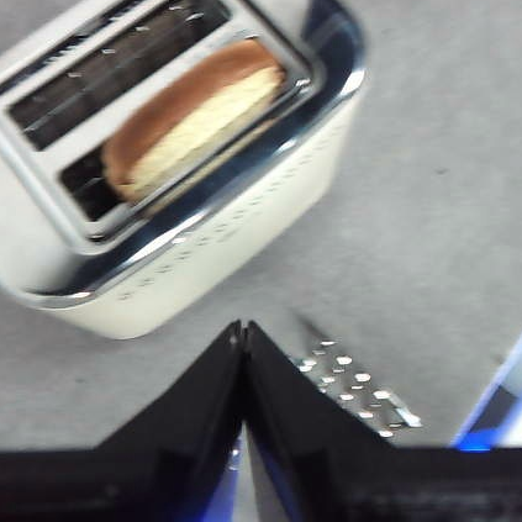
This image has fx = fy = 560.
Grasp planning: width of the bread?
A: 0.22 metres
B: 0.07 metres
C: 0.12 metres
D: 0.04 metres
=> D
Longest visible extent of the bread?
A: 0.17 metres
B: 0.11 metres
=> B
How far does the camera sit from the toaster?
A: 0.53 metres
B: 0.31 metres
C: 0.18 metres
D: 0.92 metres
=> B
